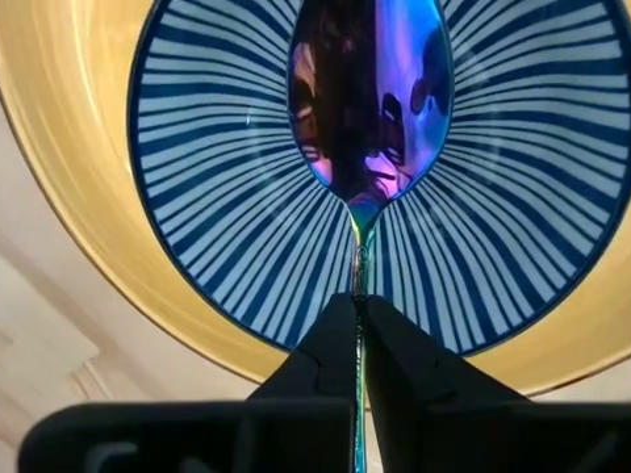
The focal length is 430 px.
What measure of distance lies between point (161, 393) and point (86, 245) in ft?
0.365

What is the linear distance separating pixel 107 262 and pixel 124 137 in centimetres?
5.5

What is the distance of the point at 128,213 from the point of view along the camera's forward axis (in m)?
0.179

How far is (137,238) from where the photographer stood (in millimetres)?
183

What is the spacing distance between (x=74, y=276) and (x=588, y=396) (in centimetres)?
25.9

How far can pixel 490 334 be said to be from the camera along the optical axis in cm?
11.9

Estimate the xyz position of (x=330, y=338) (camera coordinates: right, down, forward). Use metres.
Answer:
(0.003, 0.019, 0.079)

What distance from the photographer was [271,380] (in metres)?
0.064

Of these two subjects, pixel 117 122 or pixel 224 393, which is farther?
pixel 224 393

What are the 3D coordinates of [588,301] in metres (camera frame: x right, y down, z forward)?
(0.105, 0.025, 0.160)

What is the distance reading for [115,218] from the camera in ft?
0.588

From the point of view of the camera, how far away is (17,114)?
0.166 meters

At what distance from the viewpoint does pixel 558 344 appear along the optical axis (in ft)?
0.545

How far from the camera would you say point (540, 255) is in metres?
0.116

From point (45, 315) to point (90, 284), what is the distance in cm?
4.2

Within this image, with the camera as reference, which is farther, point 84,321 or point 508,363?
point 84,321
